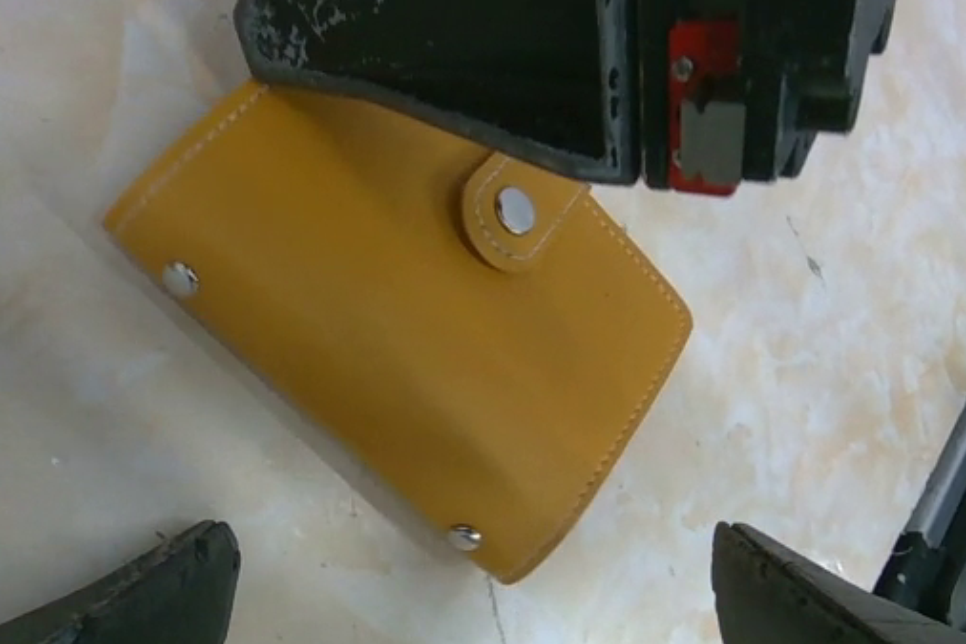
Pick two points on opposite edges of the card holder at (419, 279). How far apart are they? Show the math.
True span ≈ 10.4 cm
Edge pixels: (220, 105), (620, 452)
Apparent span = √((620 - 220)² + (452 - 105)²) = 530 px
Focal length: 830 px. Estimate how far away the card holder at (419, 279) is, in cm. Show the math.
Distance = focal length · true span / apparent span = 830 · 10.4 / 530 = 16.3 cm
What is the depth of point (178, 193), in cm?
13.8
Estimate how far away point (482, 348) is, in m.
0.165
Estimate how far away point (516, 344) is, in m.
0.169
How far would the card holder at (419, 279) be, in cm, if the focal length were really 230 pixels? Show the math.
Distance = focal length · true span / apparent span = 230 · 10.4 / 530 = 4.5 cm
